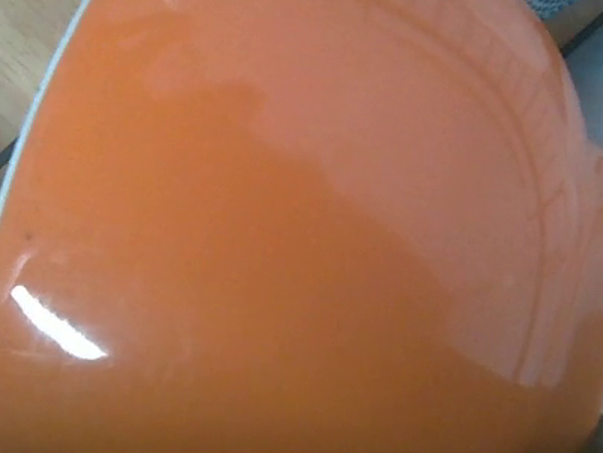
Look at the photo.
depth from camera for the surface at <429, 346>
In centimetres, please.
The surface at <429, 346> sits 6.4 cm from the camera.
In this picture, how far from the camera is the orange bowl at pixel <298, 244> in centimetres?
The distance from the camera to the orange bowl at pixel <298, 244> is 5.9 cm.
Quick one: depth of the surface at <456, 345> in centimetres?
The depth of the surface at <456, 345> is 6.6 cm.
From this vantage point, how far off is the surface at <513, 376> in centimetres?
In this image, the depth of the surface at <513, 376> is roughly 7.1 cm.
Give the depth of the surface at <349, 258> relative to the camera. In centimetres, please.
The distance from the camera to the surface at <349, 258> is 6.1 cm.
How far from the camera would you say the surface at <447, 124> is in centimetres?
The surface at <447, 124> appears at a camera distance of 6.5 cm.
